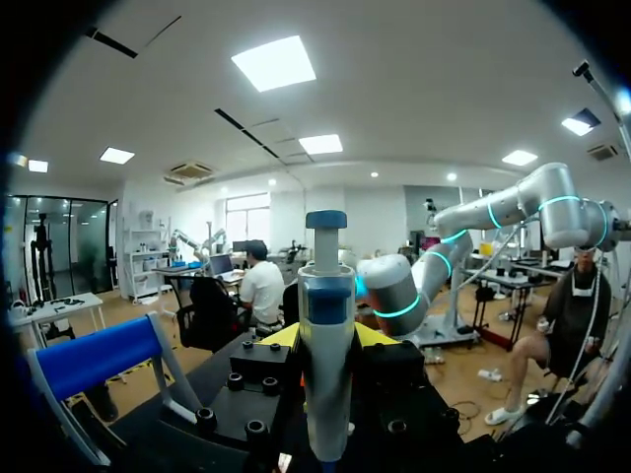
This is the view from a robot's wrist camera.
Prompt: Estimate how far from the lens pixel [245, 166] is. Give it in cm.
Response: 369.4cm.

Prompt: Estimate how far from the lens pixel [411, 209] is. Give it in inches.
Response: 200.9in.

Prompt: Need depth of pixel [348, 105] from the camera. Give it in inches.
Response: 77.8in.

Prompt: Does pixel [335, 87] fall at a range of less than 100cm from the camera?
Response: No.

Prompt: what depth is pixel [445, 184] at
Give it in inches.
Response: 185.5in.

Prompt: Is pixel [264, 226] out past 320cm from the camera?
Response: Yes.

